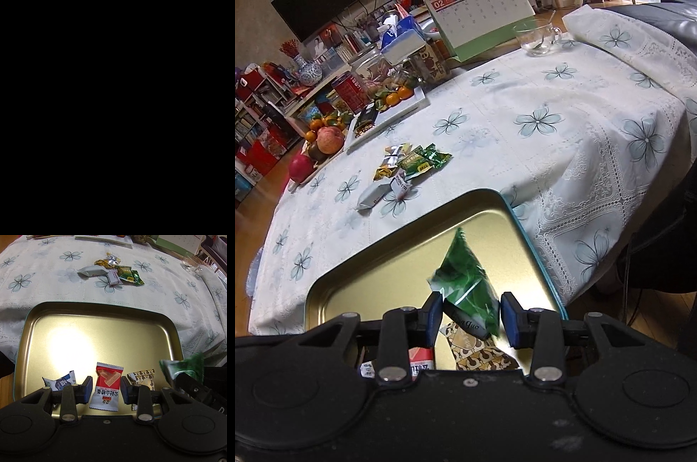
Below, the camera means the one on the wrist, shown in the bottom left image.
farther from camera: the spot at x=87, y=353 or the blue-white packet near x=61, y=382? spot at x=87, y=353
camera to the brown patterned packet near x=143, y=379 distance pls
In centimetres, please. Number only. 21.8
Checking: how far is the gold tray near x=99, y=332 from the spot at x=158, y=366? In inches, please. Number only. 5.4
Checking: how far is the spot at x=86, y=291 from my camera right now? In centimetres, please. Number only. 28.6
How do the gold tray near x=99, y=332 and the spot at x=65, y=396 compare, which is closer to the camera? spot at x=65, y=396
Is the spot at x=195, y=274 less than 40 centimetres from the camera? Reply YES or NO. NO
